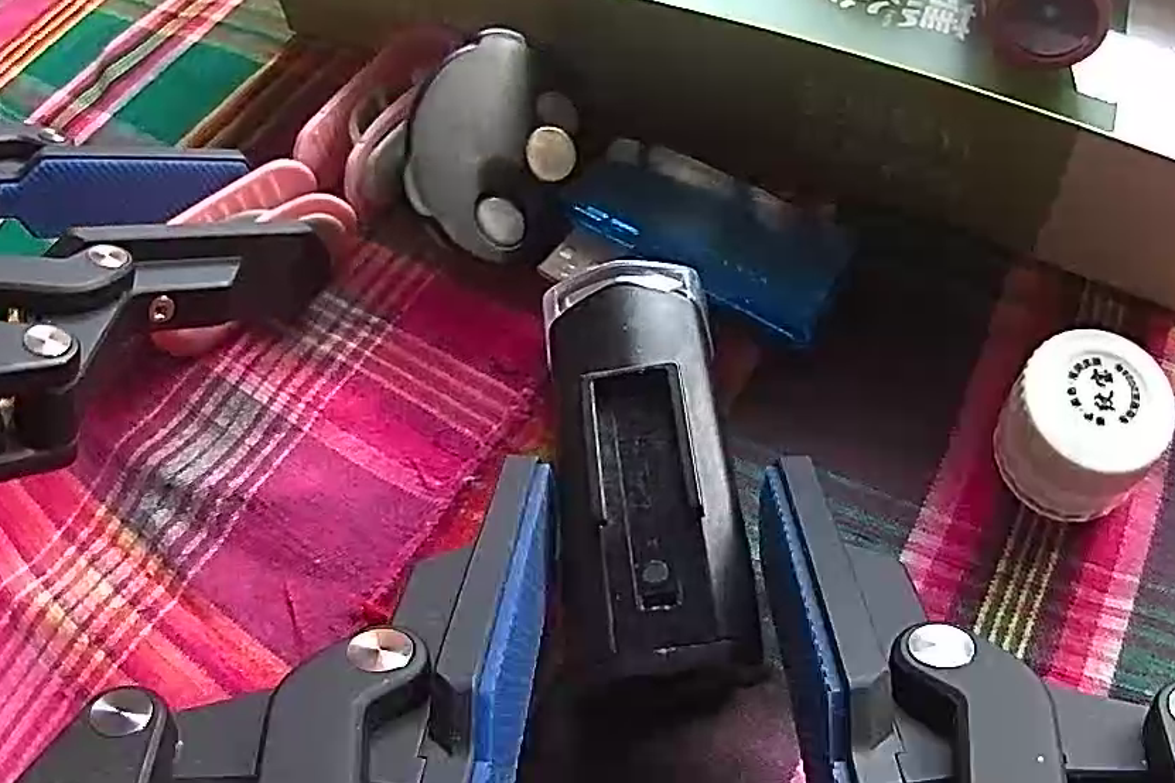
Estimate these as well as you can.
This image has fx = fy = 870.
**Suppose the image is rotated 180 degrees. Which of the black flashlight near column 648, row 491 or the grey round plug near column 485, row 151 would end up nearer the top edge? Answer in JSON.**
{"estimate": "the black flashlight"}

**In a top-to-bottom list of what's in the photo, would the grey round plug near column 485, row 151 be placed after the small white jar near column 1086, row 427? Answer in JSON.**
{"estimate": "no"}

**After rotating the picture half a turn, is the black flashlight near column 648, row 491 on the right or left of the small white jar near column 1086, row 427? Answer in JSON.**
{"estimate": "right"}

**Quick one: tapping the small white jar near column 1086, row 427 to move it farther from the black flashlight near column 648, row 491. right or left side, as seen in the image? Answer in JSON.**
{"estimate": "left"}

